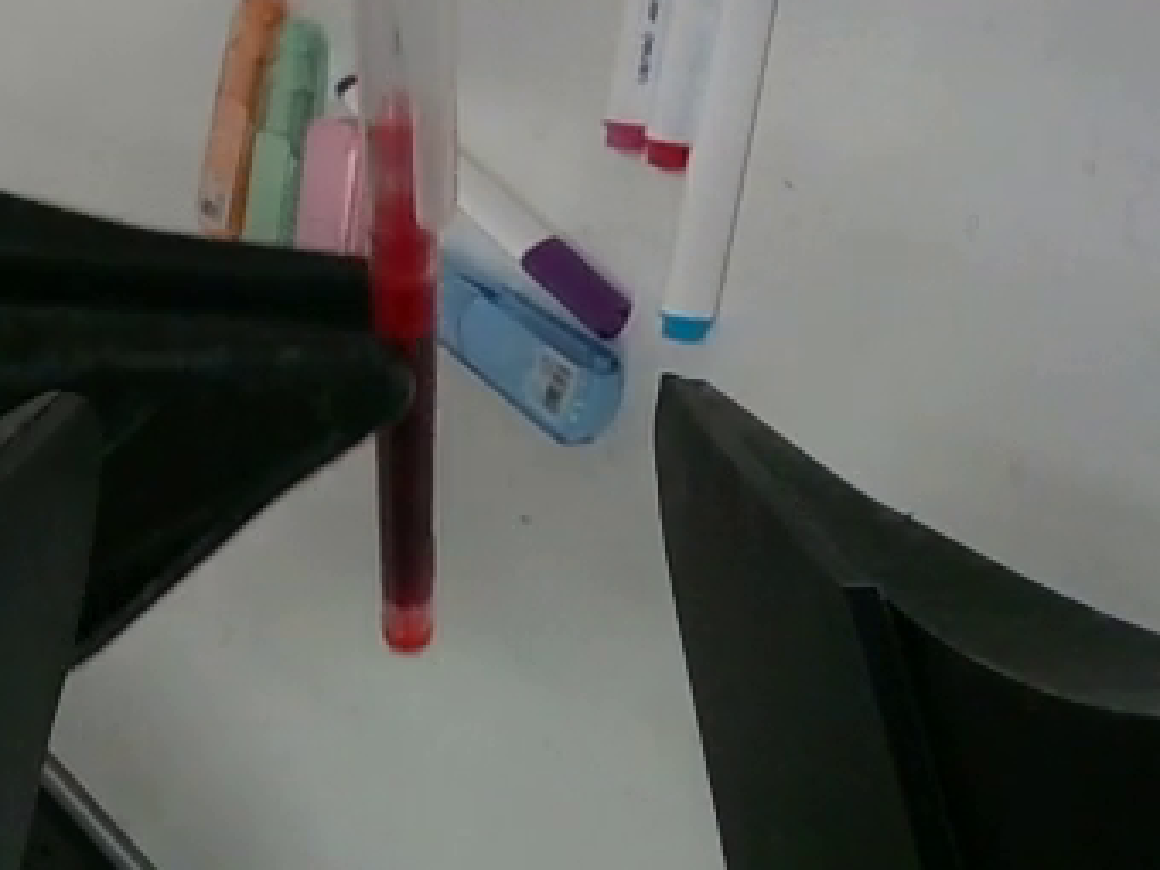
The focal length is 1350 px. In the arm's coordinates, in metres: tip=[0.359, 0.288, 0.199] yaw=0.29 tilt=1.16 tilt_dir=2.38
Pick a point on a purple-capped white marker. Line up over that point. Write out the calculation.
Purple-capped white marker: at (489, 203)
Where the gripper would land: (1059, 358)
Gap right in the picture ~ -0.148 m
Gap up in the picture ~ 0.039 m
Picture right, in the arm's axes = (cos(yaw), sin(yaw)) = (cos(0.29), sin(0.29)) = (0.958, 0.286)
Picture up, in the arm's axes = (-sin(yaw), cos(yaw)) = (-0.286, 0.958)
Move = gap right * picture right + gap up * picture up = -0.148 * (0.958, 0.286) + 0.039 * (-0.286, 0.958) = (-0.153, -0.005) m
Target = tip + move = (0.359, 0.288) + (-0.153, -0.005) = (0.206, 0.283) m
Length of the move = sqrt((-0.153)**2 + (-0.005)**2) = 0.153 m
Lined up already (within 0.02 m)? 0.153 >= 0.02, so no
